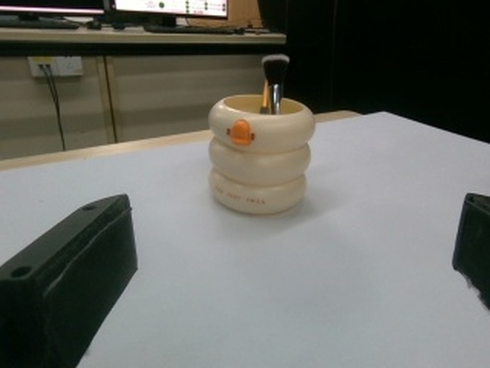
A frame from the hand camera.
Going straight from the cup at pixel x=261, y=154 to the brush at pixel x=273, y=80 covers 9.2 cm.
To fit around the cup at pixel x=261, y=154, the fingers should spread 9.5 cm.
